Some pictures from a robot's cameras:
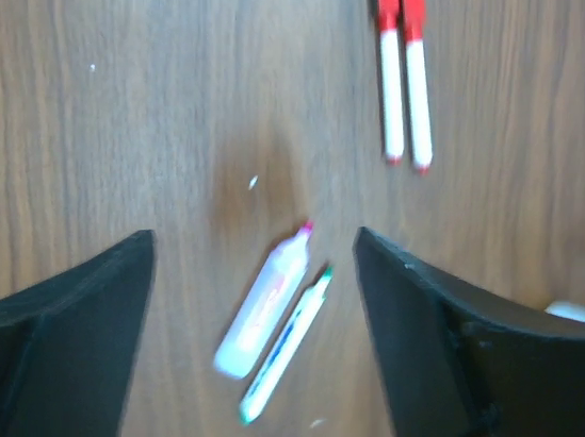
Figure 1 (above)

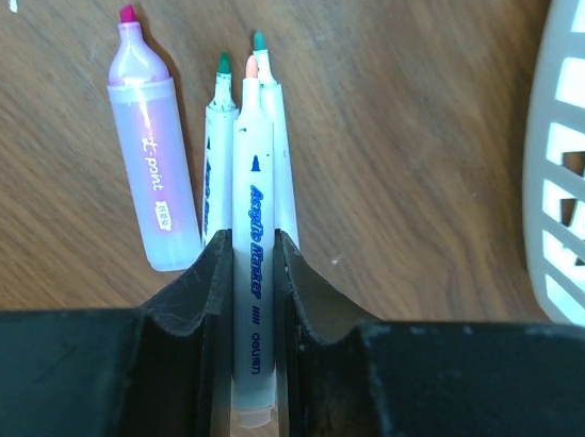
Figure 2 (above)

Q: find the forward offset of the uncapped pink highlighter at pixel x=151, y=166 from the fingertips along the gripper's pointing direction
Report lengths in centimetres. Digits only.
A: 2.5
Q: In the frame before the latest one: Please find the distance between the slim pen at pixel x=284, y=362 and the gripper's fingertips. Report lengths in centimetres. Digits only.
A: 14.1
